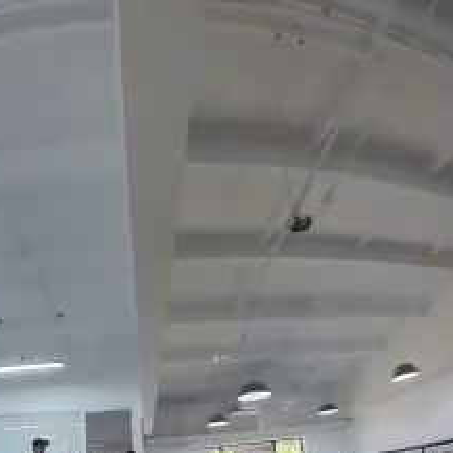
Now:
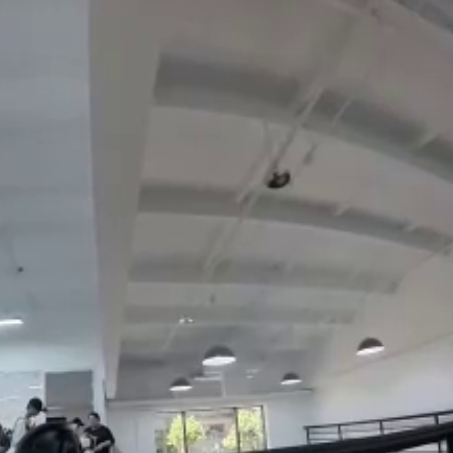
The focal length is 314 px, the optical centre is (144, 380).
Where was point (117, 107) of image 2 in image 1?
[152, 185]
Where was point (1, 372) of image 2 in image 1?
[43, 412]
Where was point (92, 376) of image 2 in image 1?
[131, 415]
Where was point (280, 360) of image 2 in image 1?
[316, 390]
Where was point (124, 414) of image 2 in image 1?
[162, 450]
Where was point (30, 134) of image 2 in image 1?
[66, 193]
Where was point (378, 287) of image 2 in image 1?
[409, 311]
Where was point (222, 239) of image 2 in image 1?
[251, 277]
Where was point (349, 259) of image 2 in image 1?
[378, 287]
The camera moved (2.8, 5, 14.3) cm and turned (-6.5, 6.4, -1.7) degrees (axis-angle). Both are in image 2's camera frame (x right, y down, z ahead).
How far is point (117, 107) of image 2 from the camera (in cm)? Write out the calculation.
In image 1: (152, 185)
Lens distortion: too large to triangulate
Depth ≈ 85.4 cm
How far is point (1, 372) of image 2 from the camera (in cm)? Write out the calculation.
In image 1: (43, 412)
Lens distortion: too large to triangulate
Depth ≈ 540.1 cm
